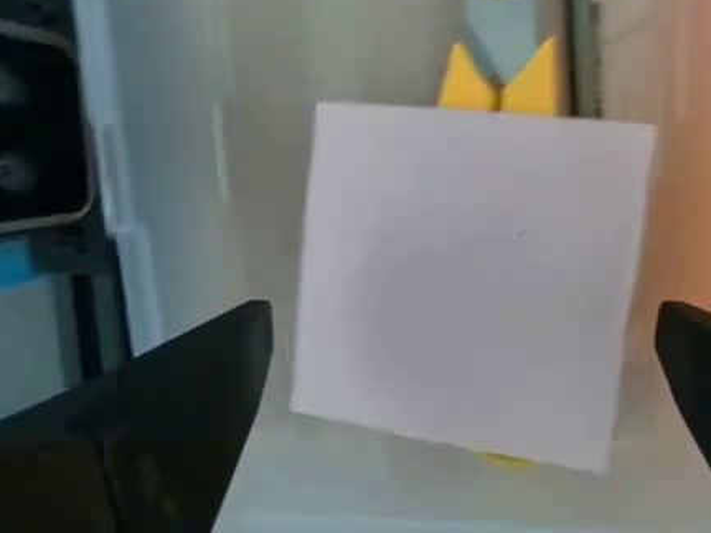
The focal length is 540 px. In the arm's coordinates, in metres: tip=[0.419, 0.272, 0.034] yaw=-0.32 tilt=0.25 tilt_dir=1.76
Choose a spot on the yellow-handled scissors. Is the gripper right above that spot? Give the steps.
Yellow-handled scissors: at (502, 61)
Spot straight below the gripper: (470, 327)
Gap right in the picture ≈ 0.005 m
Gap up in the picture ≈ 0.057 m
Picture right, in the arm's axes = (cos(yaw), sin(yaw)) = (cos(-0.32), sin(-0.32)) = (0.949, -0.315)
Picture up, in the arm's axes = (-sin(yaw), cos(yaw)) = (0.315, 0.949)
Move = gap right · picture right + gap up · picture up = 0.005 · (0.949, -0.315) + 0.057 · (0.315, 0.949) = (0.023, 0.053) m
New position = tip + move = (0.419, 0.272) + (0.023, 0.053) = (0.442, 0.325) m
Distance to move = √(0.023² + 0.053²) = 0.058 m
Lined up (within 0.02 m)? 0.058 ≥ 0.02, so no
